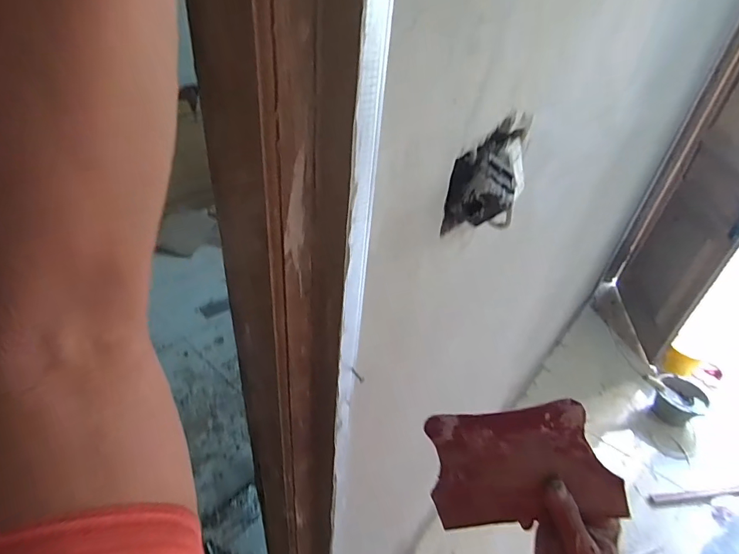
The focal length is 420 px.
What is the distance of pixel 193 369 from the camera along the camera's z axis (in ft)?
6.186

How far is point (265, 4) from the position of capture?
10.26 inches

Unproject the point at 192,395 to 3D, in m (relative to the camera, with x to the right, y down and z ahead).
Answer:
(-0.764, 0.513, 1.812)

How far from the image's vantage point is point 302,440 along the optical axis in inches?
21.17

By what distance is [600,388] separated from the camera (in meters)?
1.998

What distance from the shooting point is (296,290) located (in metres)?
0.402

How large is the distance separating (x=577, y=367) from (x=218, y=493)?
65.46 inches

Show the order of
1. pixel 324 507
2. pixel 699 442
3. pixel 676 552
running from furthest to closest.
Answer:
pixel 699 442, pixel 676 552, pixel 324 507

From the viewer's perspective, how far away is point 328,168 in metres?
0.356

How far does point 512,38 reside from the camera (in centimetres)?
44.6

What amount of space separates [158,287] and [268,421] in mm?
1624

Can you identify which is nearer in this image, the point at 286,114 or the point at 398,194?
the point at 286,114

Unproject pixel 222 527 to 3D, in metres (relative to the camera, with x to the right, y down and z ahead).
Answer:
(-0.502, 0.856, 1.434)

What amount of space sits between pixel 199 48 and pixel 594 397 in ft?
7.154

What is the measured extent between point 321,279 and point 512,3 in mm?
330

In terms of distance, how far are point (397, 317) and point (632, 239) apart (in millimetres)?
2412

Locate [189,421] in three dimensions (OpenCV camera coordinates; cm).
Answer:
(-72.4, 58.1, 168.4)

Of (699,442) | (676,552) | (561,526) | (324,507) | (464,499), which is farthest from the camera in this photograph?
(699,442)

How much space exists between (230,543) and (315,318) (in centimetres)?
135.5

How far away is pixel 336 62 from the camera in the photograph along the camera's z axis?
12.29 inches

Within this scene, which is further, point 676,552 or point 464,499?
point 676,552

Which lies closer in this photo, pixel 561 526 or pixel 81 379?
pixel 81 379

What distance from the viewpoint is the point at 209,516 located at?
143.8 cm
